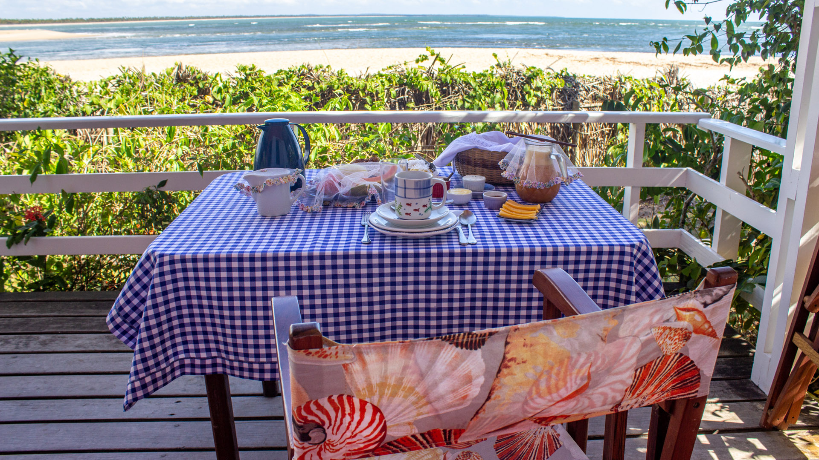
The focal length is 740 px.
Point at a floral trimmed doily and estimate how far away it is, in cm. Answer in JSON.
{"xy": [268, 183], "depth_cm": 190.1}
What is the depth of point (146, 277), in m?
1.770
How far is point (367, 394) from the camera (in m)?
1.106
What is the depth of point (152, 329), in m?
1.730
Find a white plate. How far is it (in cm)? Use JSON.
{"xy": [417, 233], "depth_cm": 179.9}
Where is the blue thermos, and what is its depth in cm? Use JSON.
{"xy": [281, 147], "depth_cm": 210.8}
